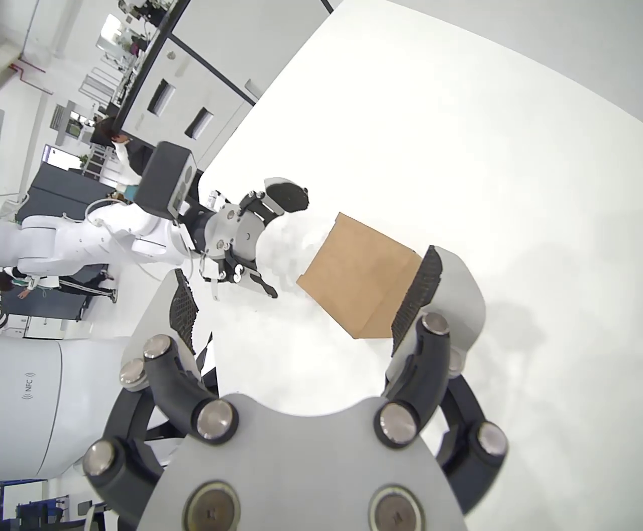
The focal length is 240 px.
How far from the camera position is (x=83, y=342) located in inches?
16.90

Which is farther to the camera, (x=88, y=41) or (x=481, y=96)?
(x=88, y=41)

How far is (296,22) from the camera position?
0.667 m

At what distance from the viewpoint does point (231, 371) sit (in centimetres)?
40.2

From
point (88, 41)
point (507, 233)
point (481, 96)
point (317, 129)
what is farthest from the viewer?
point (88, 41)

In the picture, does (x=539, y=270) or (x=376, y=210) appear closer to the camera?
(x=539, y=270)

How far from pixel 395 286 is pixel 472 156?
175 millimetres

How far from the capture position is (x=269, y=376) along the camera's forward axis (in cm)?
34.5

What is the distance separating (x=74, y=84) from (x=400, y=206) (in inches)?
200.93

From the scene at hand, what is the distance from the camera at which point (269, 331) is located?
37.0 cm

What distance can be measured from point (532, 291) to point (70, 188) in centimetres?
497.3

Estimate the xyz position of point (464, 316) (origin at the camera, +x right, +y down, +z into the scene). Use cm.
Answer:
(5.1, 1.9, 7.5)

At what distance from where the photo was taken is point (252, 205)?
0.295 m

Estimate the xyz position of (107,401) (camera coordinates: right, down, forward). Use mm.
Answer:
(-332, 239, 385)

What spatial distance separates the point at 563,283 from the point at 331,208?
263 millimetres

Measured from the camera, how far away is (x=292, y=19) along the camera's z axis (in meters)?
0.660

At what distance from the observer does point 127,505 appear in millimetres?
52

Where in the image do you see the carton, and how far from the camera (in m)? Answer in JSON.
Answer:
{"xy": [358, 280], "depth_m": 0.197}
